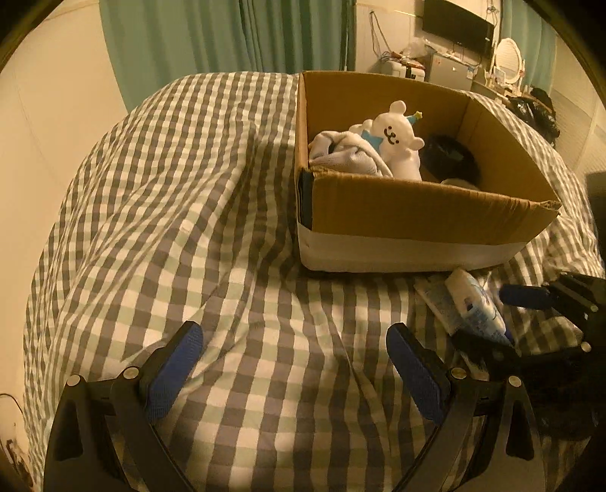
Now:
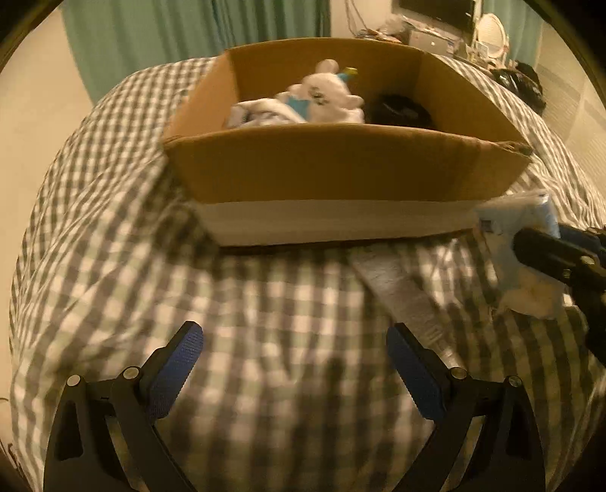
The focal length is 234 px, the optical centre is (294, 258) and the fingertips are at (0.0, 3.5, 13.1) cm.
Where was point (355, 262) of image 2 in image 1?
[421, 291]
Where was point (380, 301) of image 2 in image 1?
[441, 325]
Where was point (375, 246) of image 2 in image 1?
[434, 277]
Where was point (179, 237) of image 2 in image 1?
[268, 260]
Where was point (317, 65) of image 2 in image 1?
[391, 105]
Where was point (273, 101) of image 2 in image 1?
[357, 136]
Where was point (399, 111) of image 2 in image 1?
[449, 153]
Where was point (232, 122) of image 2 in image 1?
[318, 150]
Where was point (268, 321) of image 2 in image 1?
[353, 342]
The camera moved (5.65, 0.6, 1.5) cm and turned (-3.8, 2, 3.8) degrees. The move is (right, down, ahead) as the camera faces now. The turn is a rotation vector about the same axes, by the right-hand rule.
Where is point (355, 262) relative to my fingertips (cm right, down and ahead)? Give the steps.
Match in image 1: (421, 291)
Lens distortion: too large to triangulate
Depth ≈ 16.3 cm
Right of the camera ≈ 4.4 cm
Down from the camera ≈ 0.3 cm
Offset = (right, down, depth) - fingertips = (4.4, 0.3, 16.3) - (0.0, 3.5, 13.1) = (4.4, -3.2, 3.2) cm
Would closing now pinch that exact spot? no
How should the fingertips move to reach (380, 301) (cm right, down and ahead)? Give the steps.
Match in image 1: (441, 325)
Lens distortion: too large to triangulate
Depth ≈ 15.0 cm
Right of the camera ≈ 5.9 cm
Down from the camera ≈ 2.9 cm
Offset = (right, down, depth) - fingertips = (5.9, 2.9, 15.0) - (0.0, 3.5, 13.1) = (5.9, -0.6, 1.9) cm
Would closing now pinch that exact spot? no
